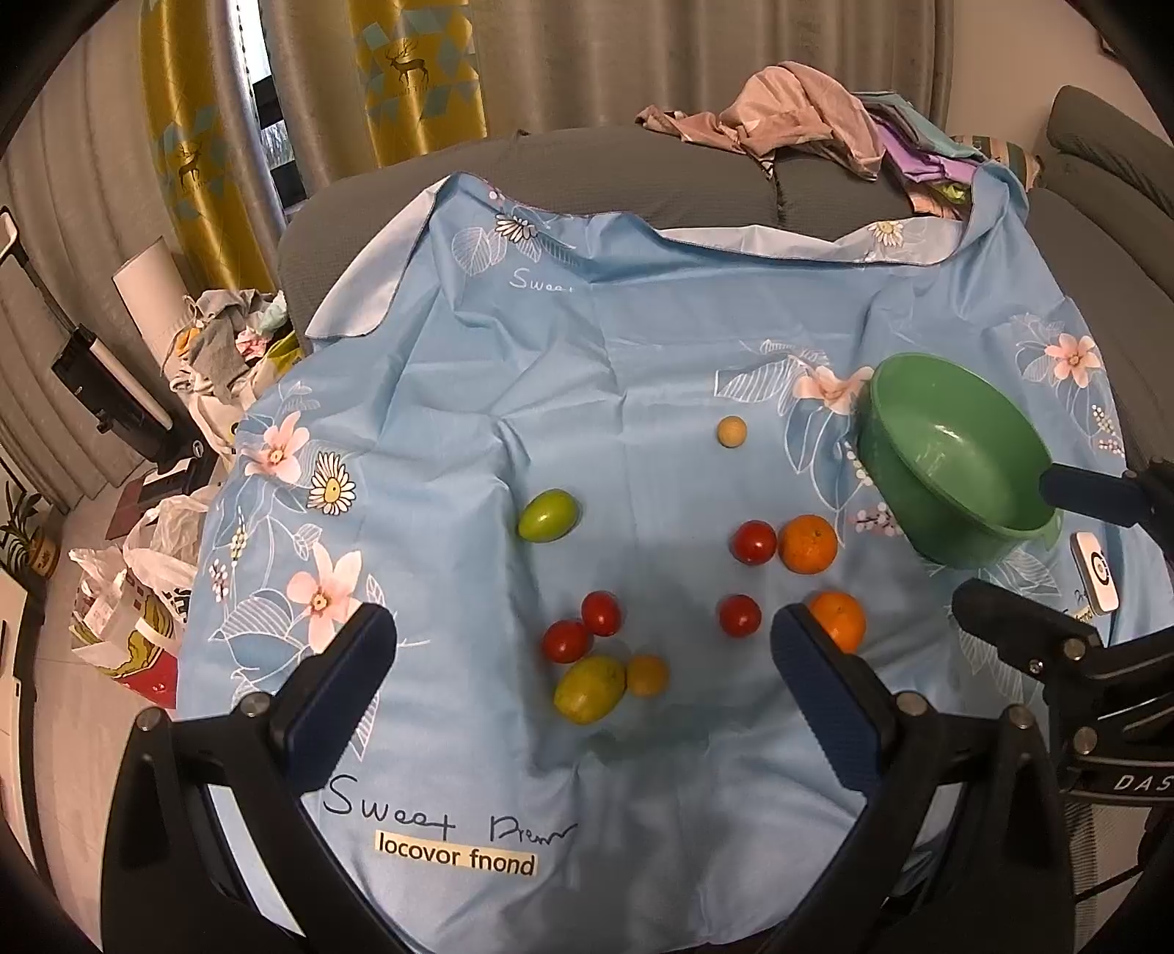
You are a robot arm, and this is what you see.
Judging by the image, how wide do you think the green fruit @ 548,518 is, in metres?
0.045 m
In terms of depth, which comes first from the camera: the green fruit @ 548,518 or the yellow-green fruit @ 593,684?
the yellow-green fruit
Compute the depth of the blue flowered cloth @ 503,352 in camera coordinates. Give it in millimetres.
473 mm
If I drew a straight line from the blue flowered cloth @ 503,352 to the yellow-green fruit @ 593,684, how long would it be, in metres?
0.361 m
